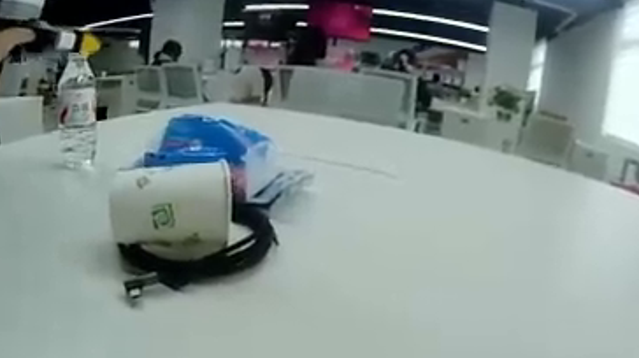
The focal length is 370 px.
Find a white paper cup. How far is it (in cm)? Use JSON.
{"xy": [176, 204], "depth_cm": 24.5}
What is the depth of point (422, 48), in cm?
471.4
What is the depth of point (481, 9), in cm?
419.3
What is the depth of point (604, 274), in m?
0.326
